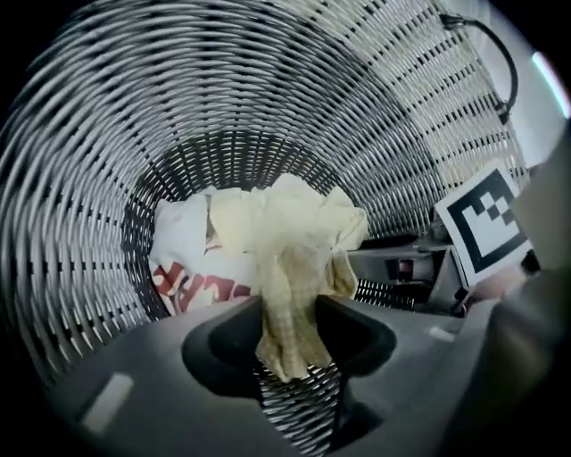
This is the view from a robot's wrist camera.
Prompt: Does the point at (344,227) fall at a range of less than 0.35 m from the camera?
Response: yes

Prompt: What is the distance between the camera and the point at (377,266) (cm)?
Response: 12.3 cm

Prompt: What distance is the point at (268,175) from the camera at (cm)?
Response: 23.5 cm

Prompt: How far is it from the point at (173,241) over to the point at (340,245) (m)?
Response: 0.180 m

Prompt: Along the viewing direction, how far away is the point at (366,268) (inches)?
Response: 5.3 in

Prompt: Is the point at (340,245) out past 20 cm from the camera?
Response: no

